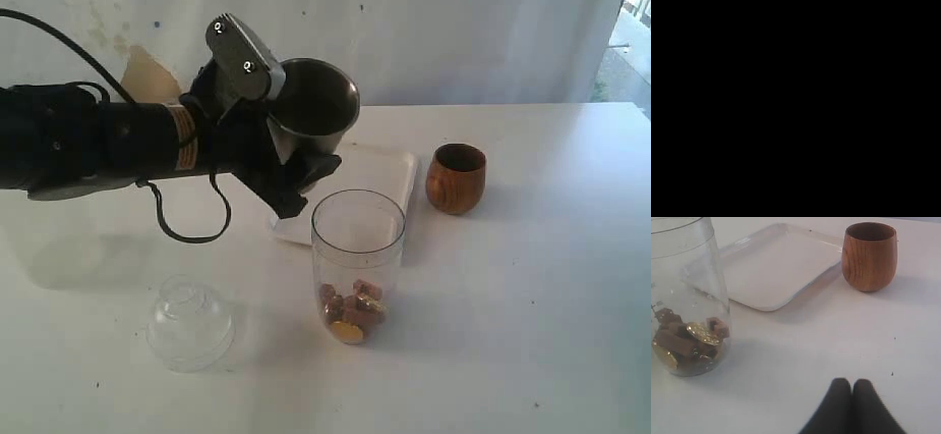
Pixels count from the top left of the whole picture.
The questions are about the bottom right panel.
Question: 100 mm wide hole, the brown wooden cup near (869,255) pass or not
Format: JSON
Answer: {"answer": true}

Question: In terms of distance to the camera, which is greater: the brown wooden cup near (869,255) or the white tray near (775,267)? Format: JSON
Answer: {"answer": "white tray"}

